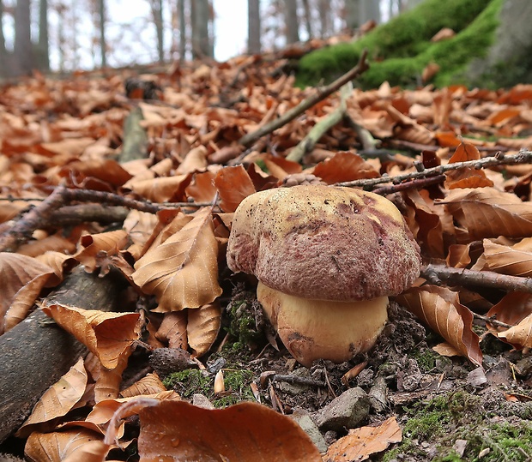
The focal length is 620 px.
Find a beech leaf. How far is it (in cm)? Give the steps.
Pixel: (182, 267)
Edges: (155, 310), (210, 211)
Size in pixels = sqrt((210 - 155)^2 + (310 - 211)^2) = 113 px
Real size: about 7.1 cm
Depth = focal length * real size / size in pixels = 620 * 7.1 / 113 = 39.0 cm
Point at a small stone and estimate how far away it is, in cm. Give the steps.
Pixel: (345, 411)
Edges: (319, 427), (367, 396)
Size in pixels = sqrt((367 - 319)^2 + (427 - 396)^2) = 57 px
Real size: about 2.8 cm
Depth = focal length * real size / size in pixels = 620 * 2.8 / 57 = 30.5 cm
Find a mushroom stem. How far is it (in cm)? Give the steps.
Pixel: (323, 325)
Edges: (267, 315), (380, 332)
Size in pixels = sqrt((380 - 267)^2 + (332 - 315)^2) = 114 px
Real size: about 6.2 cm
Depth = focal length * real size / size in pixels = 620 * 6.2 / 114 = 33.7 cm
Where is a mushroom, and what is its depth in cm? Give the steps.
Pixel: (324, 266)
Edges: (247, 197), (386, 319)
Size in pixels = sqrt((386 - 247)^2 + (319 - 197)^2) = 185 px
Real size: about 9.7 cm
Depth = focal length * real size / size in pixels = 620 * 9.7 / 185 = 32.5 cm
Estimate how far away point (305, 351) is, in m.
0.338
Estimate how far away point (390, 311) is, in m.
0.359
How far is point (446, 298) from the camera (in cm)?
35.9
